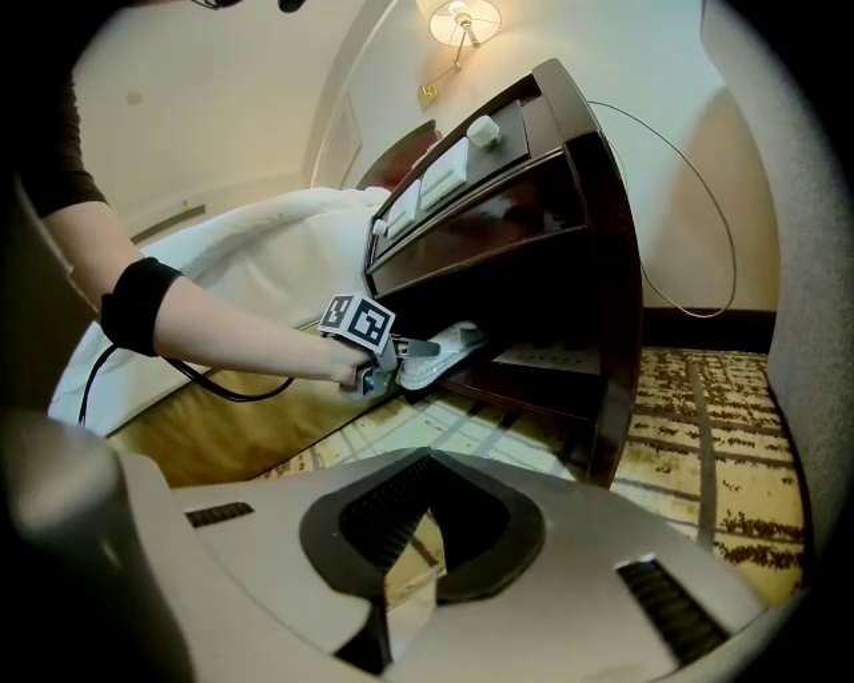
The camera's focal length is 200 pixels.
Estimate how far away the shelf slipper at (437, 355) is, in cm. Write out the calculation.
True size ≈ 19.3 cm
Edge pixels: (400, 383), (476, 327)
Apparent size = √((476 - 400)² + (383 - 327)²) = 94 px
Distance from the camera = focal length × true size / apparent size = 200 × 19.3 / 94 = 41.1 cm
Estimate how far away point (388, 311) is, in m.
0.300
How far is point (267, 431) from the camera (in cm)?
38.6
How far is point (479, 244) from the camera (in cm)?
20.4
